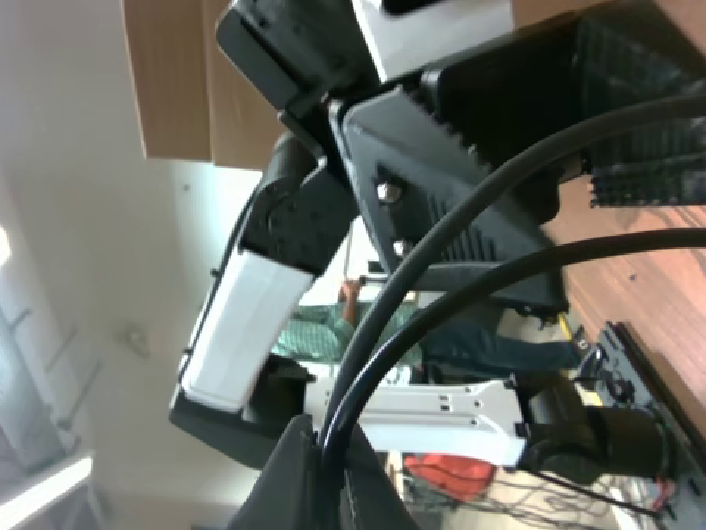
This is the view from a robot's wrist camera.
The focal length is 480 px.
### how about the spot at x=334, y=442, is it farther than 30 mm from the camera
yep

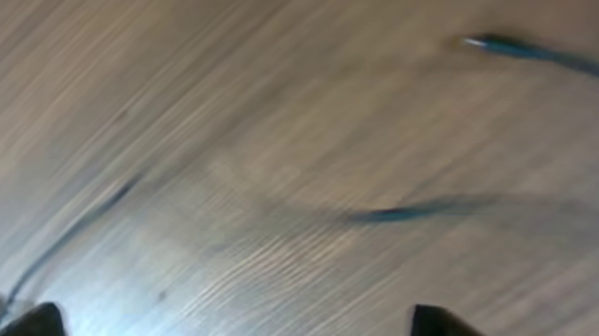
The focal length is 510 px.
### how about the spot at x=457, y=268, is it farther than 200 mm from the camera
yep

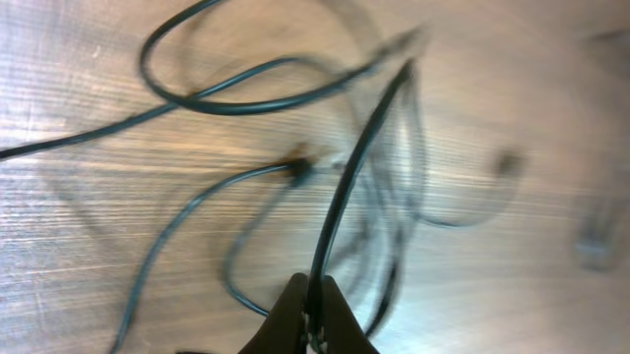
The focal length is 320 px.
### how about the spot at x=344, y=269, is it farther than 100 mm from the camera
yep

